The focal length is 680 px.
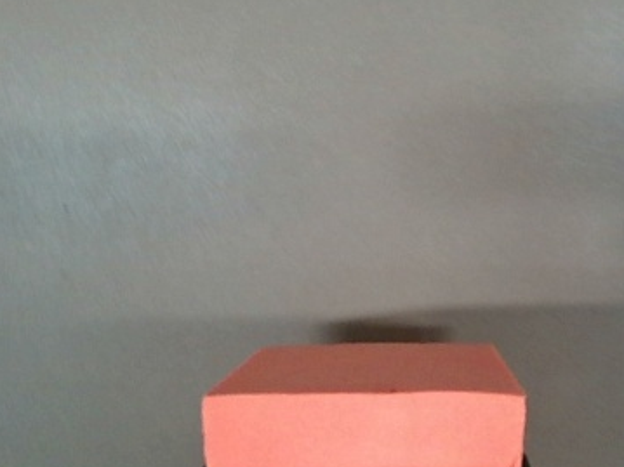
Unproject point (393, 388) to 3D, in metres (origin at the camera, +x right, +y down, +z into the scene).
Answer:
(0.016, 0.030, 0.129)

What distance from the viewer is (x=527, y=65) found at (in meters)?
0.191

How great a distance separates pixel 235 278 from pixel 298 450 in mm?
95

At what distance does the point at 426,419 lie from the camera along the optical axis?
123 mm

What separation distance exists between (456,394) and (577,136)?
0.104 metres

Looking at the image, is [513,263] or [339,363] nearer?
[339,363]

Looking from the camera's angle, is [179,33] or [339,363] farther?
[179,33]

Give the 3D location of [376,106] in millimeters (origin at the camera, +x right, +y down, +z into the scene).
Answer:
(20, -38, 201)

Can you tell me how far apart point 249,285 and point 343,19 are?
8.6 centimetres

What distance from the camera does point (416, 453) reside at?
0.406 ft

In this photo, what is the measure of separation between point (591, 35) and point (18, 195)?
0.182 meters

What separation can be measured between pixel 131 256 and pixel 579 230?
0.139m

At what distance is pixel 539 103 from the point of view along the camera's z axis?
7.53 inches

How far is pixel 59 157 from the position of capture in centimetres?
22.2

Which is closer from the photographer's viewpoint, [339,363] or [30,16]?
[339,363]

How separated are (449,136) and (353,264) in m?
0.049

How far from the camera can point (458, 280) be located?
203 millimetres

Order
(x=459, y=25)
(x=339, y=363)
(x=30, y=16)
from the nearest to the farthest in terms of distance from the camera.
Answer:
1. (x=339, y=363)
2. (x=459, y=25)
3. (x=30, y=16)

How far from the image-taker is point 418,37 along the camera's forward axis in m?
0.196

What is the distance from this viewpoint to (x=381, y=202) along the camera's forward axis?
8.03 inches

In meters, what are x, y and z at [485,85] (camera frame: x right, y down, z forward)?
(0.051, -0.043, 0.194)

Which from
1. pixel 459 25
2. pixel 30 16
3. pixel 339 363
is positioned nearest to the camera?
pixel 339 363

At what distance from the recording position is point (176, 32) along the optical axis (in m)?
0.210
